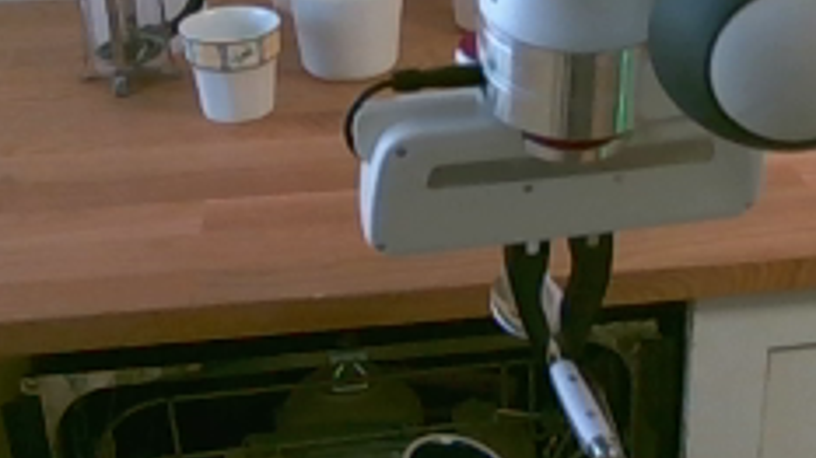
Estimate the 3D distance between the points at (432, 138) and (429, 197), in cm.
3.5
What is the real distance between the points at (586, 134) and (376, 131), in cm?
10.0
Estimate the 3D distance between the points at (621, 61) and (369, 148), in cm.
13.1
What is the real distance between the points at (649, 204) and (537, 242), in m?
0.06
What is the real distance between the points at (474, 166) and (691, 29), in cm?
18.7
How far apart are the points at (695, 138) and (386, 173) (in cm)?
15.0
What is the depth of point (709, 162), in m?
0.69
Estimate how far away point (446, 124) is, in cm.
64.5
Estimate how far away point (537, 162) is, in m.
0.67
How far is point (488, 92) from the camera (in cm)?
64.2
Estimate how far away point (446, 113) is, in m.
0.65
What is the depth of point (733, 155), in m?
0.69
